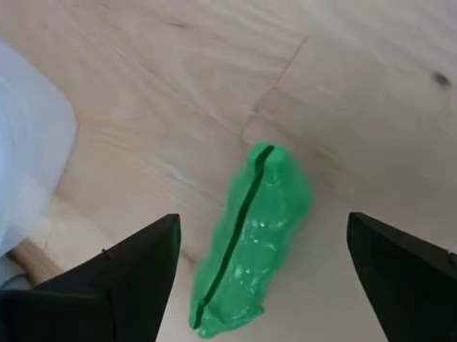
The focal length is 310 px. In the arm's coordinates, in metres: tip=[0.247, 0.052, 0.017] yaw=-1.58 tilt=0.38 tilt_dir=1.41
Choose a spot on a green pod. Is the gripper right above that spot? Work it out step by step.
Green pod: at (255, 237)
Where the gripper would land: (263, 225)
Error right in the picture ~ -0.003 m
Error up in the picture ~ -0.006 m
Picture right, in the arm's axes = (cos(yaw), sin(yaw)) = (cos(-1.58), sin(-1.58)) = (-0.009, -1.000)
Picture up, in the arm's axes = (-sin(yaw), cos(yaw)) = (1.000, -0.009)
Move = error right * picture right + error up * picture up = -0.003 * (-0.009, -1.000) + (-0.006) * (1.000, -0.009) = (-0.006, 0.003) m
New position = tip + move = (0.247, 0.052) + (-0.006, 0.003) = (0.241, 0.055) m
Length of the move = sqrt((-0.006)**2 + 0.003**2) = 0.007 m
Lined up (within 0.02 m)? 0.007 < 0.02, so yes
